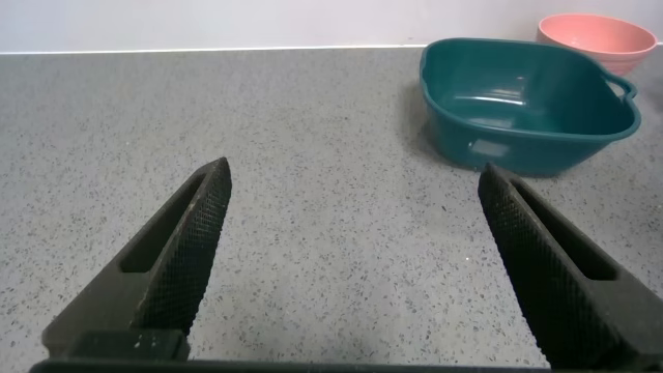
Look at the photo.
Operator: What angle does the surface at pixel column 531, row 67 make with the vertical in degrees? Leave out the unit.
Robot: 13
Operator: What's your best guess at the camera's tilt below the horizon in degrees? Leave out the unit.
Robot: 46
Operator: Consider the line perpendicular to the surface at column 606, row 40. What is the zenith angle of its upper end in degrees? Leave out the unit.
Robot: 62
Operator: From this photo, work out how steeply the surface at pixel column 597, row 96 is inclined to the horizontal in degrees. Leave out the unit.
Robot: 81
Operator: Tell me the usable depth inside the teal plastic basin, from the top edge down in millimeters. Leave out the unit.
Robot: 80
